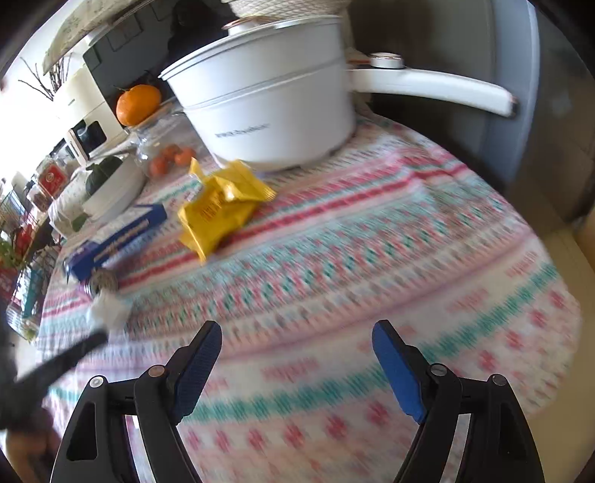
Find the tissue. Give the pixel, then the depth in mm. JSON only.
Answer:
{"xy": [107, 310], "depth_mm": 174}

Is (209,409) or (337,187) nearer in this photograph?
(209,409)

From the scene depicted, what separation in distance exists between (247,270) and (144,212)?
0.596 feet

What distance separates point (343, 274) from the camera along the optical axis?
176 millimetres

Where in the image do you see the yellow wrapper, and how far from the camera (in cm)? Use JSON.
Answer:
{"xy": [221, 208], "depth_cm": 23.0}

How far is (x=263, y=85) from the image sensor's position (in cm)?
18.1

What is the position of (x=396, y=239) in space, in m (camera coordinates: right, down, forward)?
(0.083, -0.003, 0.182)

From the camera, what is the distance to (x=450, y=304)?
13.7 centimetres

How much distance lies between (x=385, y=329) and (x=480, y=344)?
0.093 meters

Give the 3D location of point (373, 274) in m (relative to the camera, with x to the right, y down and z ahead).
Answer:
(0.058, 0.025, 0.169)

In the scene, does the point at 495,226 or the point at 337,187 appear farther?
the point at 337,187

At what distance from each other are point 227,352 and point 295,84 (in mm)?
243

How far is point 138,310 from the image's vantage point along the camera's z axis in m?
0.207

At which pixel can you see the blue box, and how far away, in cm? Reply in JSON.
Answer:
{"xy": [118, 238], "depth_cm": 22.3}

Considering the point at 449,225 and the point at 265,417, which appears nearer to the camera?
the point at 265,417

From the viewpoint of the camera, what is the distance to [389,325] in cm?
9.8

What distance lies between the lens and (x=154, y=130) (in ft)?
0.999

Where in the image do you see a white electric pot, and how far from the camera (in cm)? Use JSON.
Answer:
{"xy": [266, 110], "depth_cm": 20.1}

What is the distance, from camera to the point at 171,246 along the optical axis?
0.253 meters

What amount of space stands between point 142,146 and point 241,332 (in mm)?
369

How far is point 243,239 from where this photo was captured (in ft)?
0.741
